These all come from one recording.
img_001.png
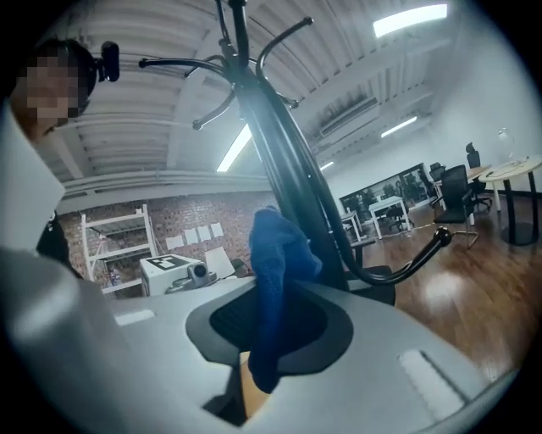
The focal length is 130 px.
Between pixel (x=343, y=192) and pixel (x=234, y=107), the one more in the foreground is pixel (x=234, y=107).
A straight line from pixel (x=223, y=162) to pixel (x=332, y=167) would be 4.00 m long.
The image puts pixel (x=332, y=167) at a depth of 4.39 m.
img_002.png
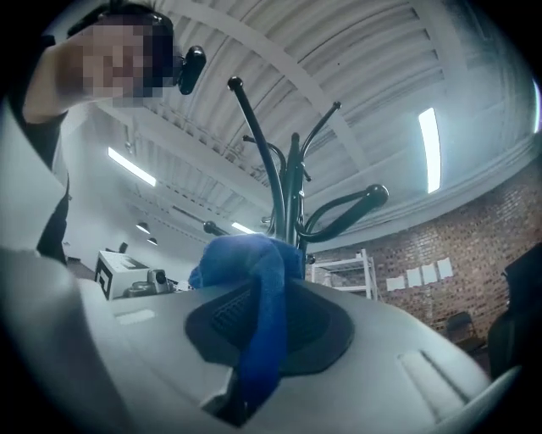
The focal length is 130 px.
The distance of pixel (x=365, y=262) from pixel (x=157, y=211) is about 6.20 m.
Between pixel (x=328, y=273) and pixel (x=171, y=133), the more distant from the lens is pixel (x=328, y=273).
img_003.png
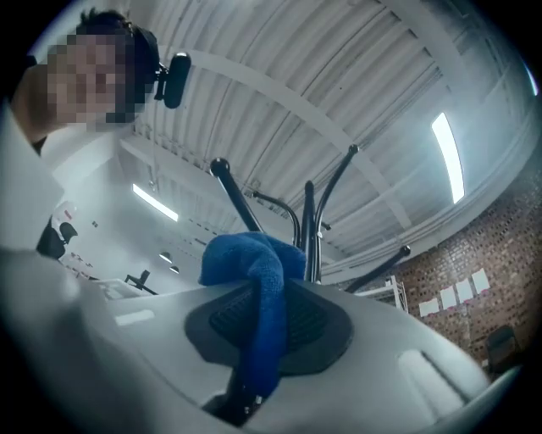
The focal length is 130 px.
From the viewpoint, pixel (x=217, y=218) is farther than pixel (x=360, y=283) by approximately 2.64 m.
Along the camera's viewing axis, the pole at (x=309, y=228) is 0.25 m out.
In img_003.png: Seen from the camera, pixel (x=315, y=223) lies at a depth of 0.26 m.
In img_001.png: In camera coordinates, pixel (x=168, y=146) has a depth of 1.42 m.
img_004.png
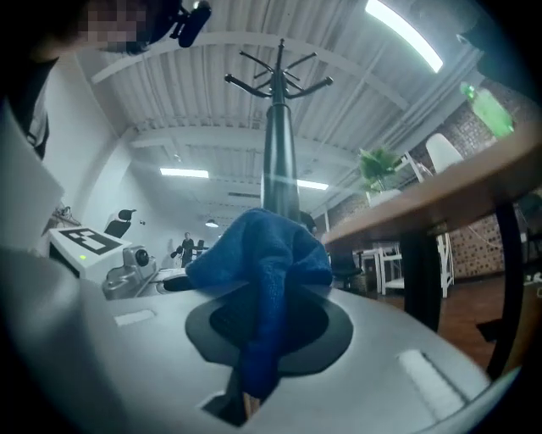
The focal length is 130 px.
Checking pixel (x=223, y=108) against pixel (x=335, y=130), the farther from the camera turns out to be pixel (x=335, y=130).
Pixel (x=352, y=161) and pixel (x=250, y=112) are 2.30 m apart.
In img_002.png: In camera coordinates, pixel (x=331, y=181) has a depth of 2.01 m.
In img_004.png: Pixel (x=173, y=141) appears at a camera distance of 1.88 m.
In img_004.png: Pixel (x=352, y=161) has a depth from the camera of 2.46 m.
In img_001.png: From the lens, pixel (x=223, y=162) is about 1.92 m away.
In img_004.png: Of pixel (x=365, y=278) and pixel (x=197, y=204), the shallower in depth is pixel (x=365, y=278).
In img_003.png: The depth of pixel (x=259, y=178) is 1.85 m.
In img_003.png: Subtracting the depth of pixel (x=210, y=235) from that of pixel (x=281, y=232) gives -1.21 m.
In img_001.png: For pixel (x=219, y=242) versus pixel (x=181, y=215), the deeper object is pixel (x=219, y=242).
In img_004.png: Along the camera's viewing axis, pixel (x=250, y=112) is 1.85 m out.
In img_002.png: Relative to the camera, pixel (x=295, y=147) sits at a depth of 0.32 m.
